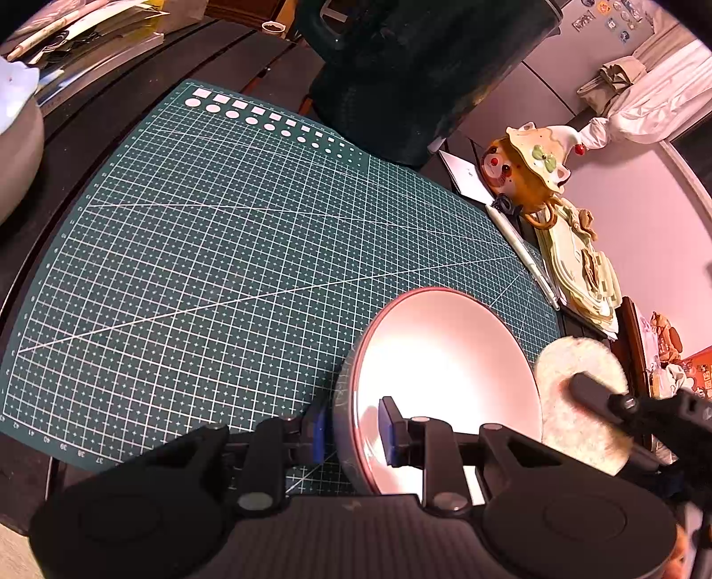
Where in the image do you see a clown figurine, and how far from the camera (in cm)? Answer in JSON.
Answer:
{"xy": [529, 164], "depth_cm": 32.0}

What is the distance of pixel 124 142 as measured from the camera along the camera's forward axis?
16.7cm

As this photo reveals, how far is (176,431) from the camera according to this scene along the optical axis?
0.397ft

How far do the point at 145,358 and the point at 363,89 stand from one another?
251 millimetres

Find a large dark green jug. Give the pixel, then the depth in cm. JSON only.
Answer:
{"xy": [418, 66], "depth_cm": 21.7}

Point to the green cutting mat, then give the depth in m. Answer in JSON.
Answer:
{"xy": [249, 249], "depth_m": 0.181}

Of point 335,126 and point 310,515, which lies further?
point 335,126

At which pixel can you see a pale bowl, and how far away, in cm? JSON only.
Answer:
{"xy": [440, 370], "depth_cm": 15.6}

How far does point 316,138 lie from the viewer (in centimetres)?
25.6

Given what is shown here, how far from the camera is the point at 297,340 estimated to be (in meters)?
0.171

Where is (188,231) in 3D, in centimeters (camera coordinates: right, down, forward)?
(-9.2, -3.4, 16.6)

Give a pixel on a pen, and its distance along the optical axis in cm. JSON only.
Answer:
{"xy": [525, 254], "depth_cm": 32.8}

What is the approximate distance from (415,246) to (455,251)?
0.153ft

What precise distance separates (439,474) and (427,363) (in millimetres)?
90

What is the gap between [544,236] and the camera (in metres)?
0.379

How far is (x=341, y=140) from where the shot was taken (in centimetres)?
27.3

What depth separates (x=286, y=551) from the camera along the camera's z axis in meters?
0.041

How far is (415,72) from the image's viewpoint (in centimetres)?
22.1

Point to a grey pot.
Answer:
(17,147)

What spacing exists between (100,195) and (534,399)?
266 millimetres

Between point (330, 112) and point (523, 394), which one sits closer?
point (523, 394)

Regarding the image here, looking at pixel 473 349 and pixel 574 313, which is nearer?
pixel 473 349

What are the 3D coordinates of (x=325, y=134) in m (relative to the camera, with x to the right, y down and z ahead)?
(-0.026, -0.136, 0.266)
